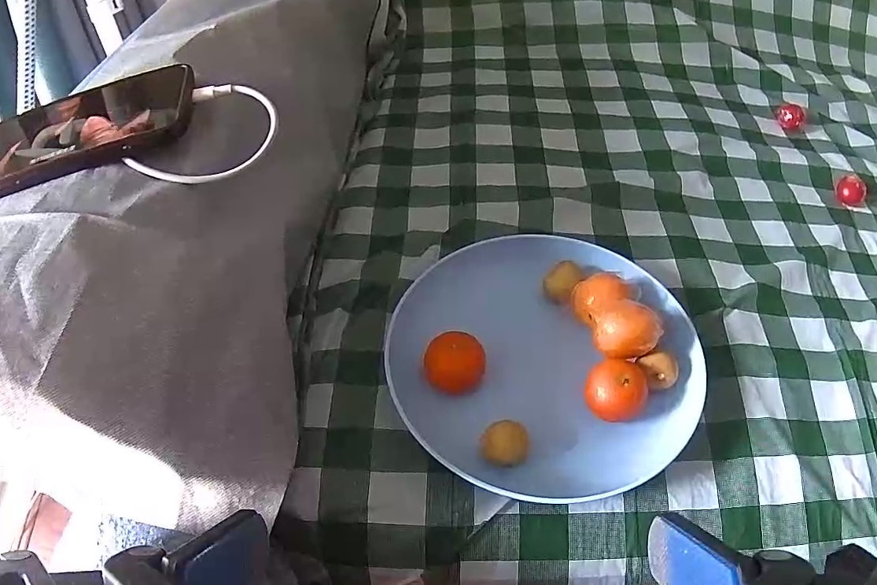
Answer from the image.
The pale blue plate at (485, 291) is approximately 19.8 centimeters in width.
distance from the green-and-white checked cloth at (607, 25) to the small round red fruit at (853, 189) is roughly 34.0 centimeters
